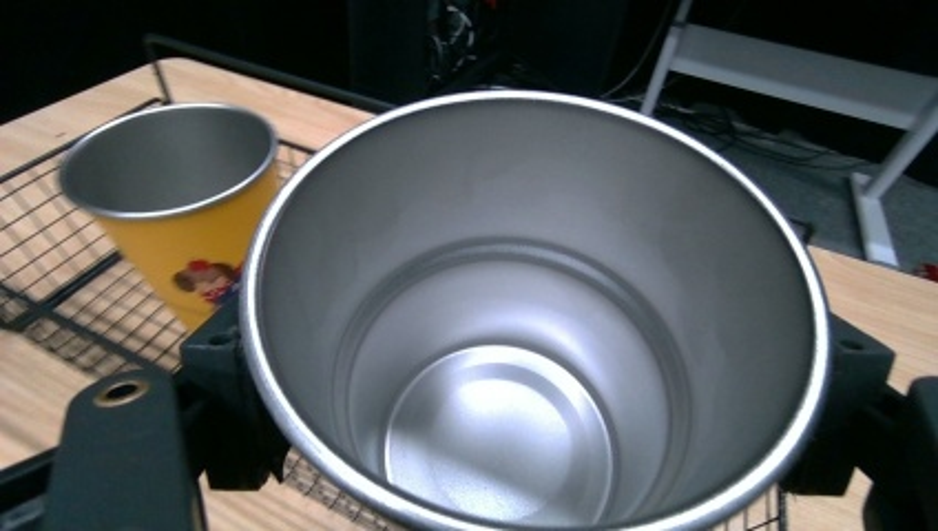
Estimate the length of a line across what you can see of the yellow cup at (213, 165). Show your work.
True size: about 8.4 cm
Opposite edges: (120, 251), (264, 119)
Size in pixels = sqrt((264 - 120)^2 + (251 - 119)^2) = 195 px
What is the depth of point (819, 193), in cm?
150.6
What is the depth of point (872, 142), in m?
1.66
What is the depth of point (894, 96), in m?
1.31
